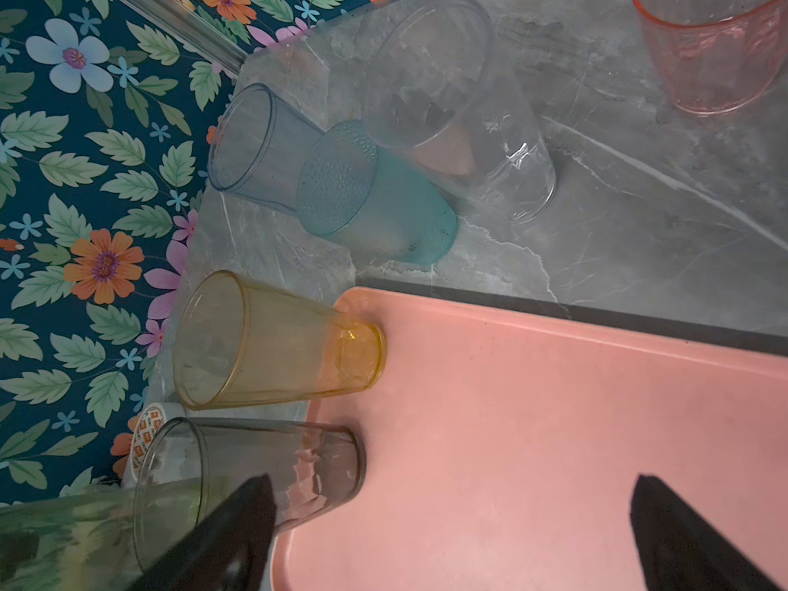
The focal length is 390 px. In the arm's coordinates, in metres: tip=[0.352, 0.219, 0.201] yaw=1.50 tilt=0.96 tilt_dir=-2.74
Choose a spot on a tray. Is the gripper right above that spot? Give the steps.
Tray: at (514, 419)
Spot straight below the gripper: (609, 452)
Gap right in the image ~ -0.059 m
Gap up in the image ~ 0.018 m
Image right, in the arm's axes = (cos(yaw), sin(yaw)) = (cos(1.50), sin(1.50)) = (0.071, 0.997)
Image up, in the arm's axes = (-sin(yaw), cos(yaw)) = (-0.997, 0.071)
Move = gap right * image right + gap up * image up = -0.059 * (0.071, 0.997) + 0.018 * (-0.997, 0.071) = (-0.022, -0.058) m
Target = tip + move = (0.352, 0.219) + (-0.022, -0.058) = (0.330, 0.161) m
Length of the move = sqrt((-0.022)**2 + (-0.058)**2) = 0.062 m
Lined up (within 0.02 m)? 0.062 >= 0.02, so no
